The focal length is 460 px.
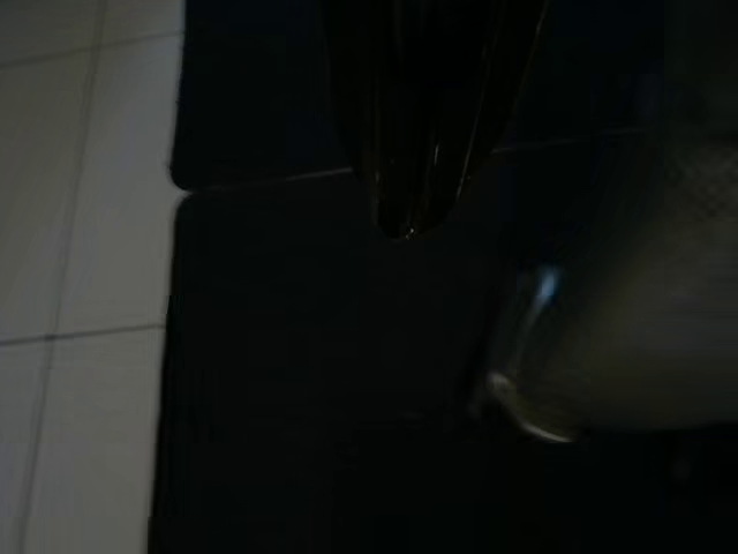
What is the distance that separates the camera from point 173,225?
28.35 inches

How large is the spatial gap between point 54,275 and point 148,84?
37.3cm

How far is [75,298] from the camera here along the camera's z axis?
2.332 feet

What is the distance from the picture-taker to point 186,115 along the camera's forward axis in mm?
788

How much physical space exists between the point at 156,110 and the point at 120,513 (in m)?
0.644

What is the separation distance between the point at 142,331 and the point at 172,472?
0.207m

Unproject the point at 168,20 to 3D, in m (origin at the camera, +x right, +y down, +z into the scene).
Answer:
(-0.381, -0.496, 0.857)

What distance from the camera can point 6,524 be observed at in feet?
2.004

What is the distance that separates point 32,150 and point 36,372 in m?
0.412

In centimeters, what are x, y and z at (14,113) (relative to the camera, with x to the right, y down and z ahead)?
(-66.6, -31.5, 84.7)

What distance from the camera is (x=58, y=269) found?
0.733 m

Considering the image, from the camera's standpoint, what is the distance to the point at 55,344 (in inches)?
26.94

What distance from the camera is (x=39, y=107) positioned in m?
0.842

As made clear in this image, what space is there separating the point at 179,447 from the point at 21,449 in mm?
247

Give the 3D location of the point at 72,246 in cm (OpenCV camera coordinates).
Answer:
(-49.0, -5.9, 74.5)

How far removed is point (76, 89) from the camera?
0.841 meters

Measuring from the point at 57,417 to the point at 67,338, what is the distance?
11.5 cm

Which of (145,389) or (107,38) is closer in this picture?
(145,389)

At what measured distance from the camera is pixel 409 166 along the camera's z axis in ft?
0.254

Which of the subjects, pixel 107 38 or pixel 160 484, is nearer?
pixel 160 484
